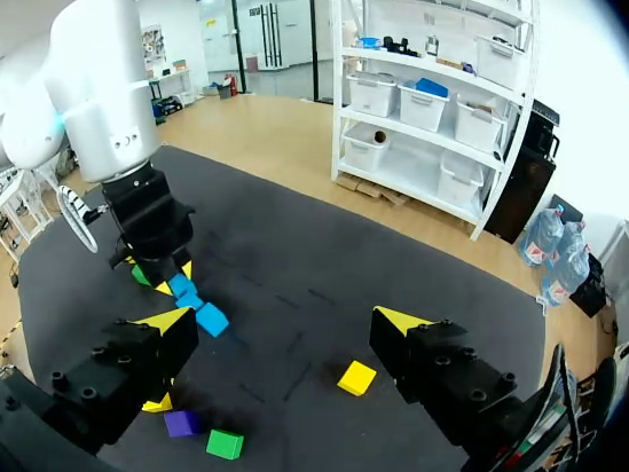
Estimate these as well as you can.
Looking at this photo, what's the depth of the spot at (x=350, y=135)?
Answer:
1.46 m
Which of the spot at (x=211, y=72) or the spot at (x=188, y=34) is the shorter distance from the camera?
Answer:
the spot at (x=188, y=34)
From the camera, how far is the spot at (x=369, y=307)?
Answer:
0.32 m
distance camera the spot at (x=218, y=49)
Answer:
2.81 m
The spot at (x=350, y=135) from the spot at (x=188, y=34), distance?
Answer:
3.41 m
